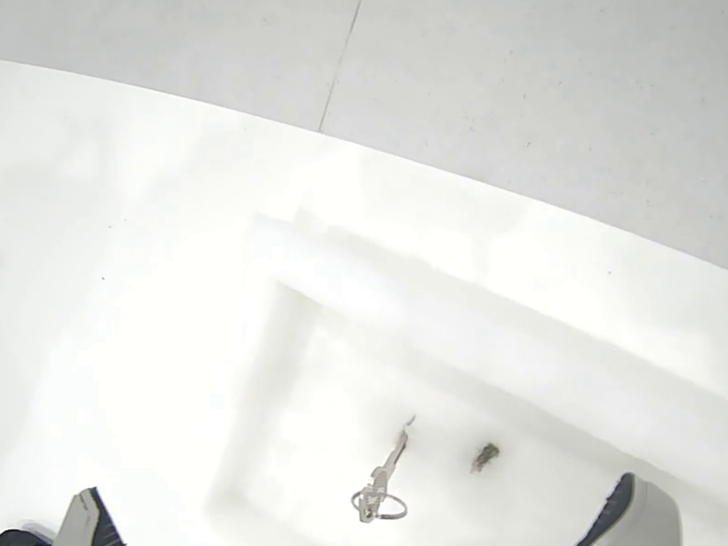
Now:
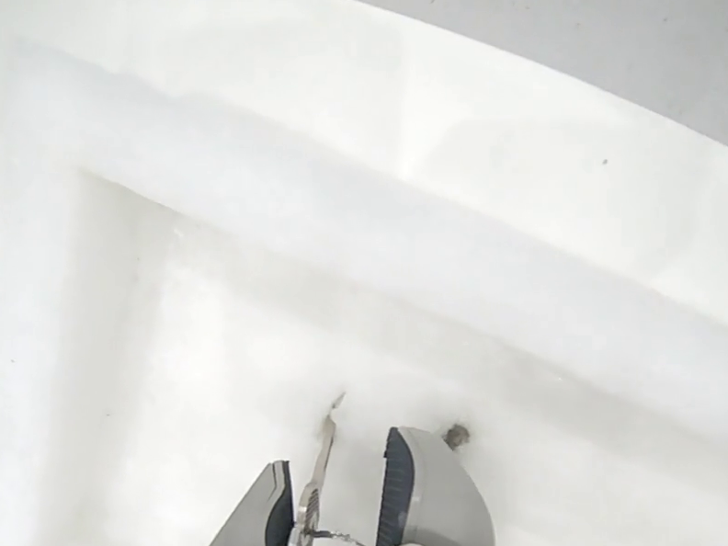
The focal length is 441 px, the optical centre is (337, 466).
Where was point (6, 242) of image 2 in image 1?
[219, 307]
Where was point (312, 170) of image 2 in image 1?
[407, 278]
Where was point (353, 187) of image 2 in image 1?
[432, 288]
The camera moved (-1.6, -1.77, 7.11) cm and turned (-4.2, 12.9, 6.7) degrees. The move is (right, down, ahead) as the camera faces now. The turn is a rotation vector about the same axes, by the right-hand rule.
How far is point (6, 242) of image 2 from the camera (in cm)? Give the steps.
Match in image 1: (219, 307)
Lens distortion: too large to triangulate
Depth by eye: about 14.5 cm
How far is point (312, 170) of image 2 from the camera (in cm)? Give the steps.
Match in image 1: (407, 278)
Lens distortion: too large to triangulate
Depth by eye: about 12.0 cm
